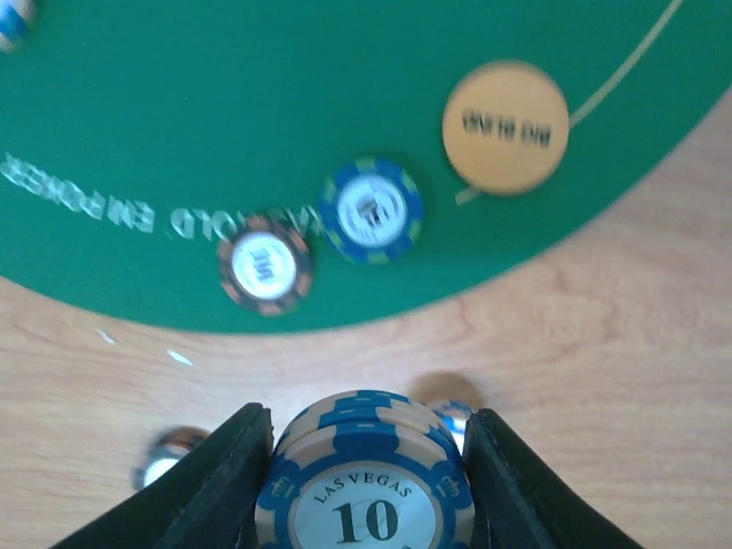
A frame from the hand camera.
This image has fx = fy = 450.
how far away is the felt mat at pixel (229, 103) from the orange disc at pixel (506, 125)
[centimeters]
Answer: 11.4
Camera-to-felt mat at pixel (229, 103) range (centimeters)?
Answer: 18.7
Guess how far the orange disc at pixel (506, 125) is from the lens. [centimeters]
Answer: 17.6
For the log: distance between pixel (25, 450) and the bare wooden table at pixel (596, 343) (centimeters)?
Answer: 27.2
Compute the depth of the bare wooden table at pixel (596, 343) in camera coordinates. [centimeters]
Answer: 18.9
